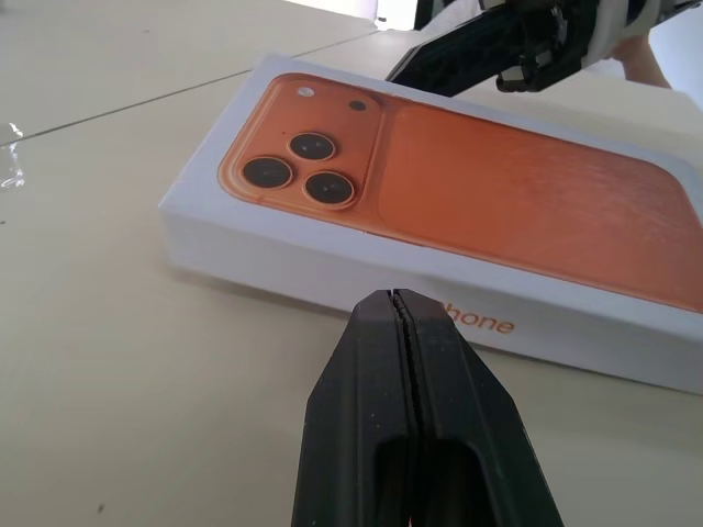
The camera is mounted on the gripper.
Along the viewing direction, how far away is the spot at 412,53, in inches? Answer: Around 8.2 in.
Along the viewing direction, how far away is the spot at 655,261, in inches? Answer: Around 5.2 in.
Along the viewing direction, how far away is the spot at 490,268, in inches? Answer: Around 4.7 in.
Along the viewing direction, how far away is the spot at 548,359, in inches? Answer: Around 5.2 in.
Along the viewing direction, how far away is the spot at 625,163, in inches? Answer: Around 6.8 in.
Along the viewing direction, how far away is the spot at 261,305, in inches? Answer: Around 5.5 in.
